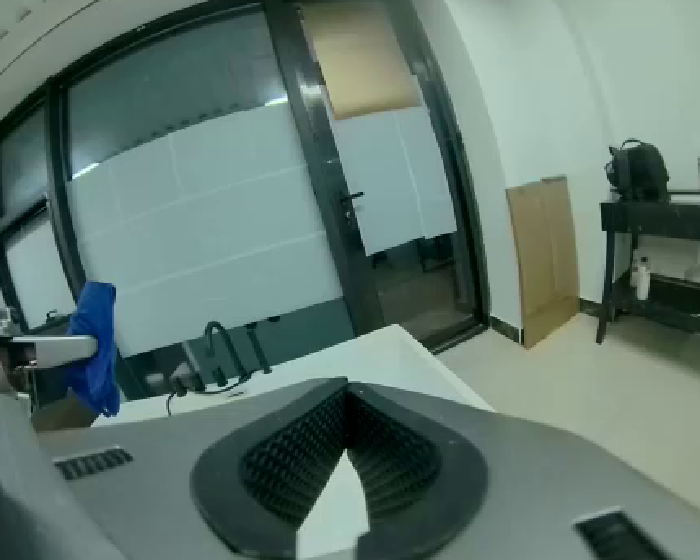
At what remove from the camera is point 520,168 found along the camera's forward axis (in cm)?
111.4

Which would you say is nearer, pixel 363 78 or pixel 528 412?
pixel 528 412

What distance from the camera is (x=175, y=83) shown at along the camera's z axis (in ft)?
3.159

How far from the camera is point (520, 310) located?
132.0 centimetres

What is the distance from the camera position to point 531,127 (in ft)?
3.541

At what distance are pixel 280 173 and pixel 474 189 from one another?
45.75 inches

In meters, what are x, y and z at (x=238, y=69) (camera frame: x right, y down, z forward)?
(-0.626, -1.151, 1.021)

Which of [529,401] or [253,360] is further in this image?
[253,360]

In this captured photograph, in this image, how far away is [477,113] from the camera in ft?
3.564

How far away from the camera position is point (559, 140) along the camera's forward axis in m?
1.115

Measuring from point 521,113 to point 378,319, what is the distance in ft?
4.915

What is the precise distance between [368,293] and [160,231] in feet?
4.005

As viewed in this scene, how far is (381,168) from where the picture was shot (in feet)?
4.224

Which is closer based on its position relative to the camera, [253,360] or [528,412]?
[528,412]

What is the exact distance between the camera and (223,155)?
112.3 cm

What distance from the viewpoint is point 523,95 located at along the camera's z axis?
3.375ft

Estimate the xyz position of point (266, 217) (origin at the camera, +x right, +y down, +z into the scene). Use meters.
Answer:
(-0.445, -0.328, 1.240)

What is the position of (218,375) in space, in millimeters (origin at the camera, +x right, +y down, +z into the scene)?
(-519, 384, 893)

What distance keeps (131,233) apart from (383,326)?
5.166 ft

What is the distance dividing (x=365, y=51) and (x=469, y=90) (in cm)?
64.5

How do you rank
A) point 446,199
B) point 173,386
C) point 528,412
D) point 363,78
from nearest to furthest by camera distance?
point 173,386 < point 528,412 < point 363,78 < point 446,199

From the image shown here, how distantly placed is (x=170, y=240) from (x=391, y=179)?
1.272m

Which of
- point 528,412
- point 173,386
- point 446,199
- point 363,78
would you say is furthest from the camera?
point 446,199
